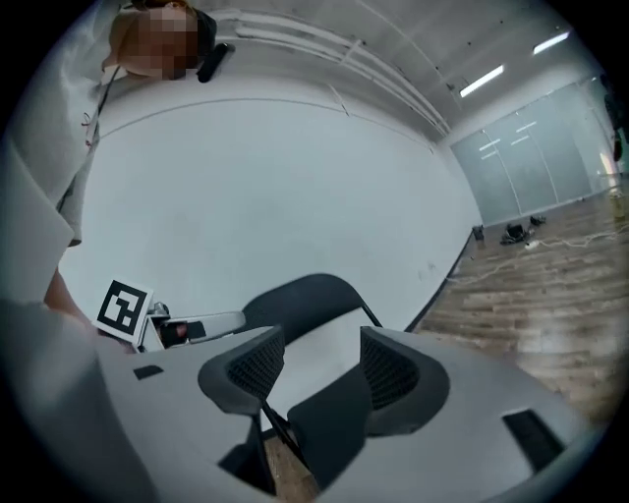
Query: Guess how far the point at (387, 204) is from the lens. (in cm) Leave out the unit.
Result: 107.5
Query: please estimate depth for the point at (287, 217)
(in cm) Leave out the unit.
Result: 71.0
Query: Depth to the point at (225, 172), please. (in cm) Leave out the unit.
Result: 60.5
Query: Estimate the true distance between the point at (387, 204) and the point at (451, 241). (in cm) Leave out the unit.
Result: 138.3
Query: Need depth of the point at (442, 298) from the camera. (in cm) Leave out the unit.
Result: 117.1
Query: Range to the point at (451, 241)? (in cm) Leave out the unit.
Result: 159.4
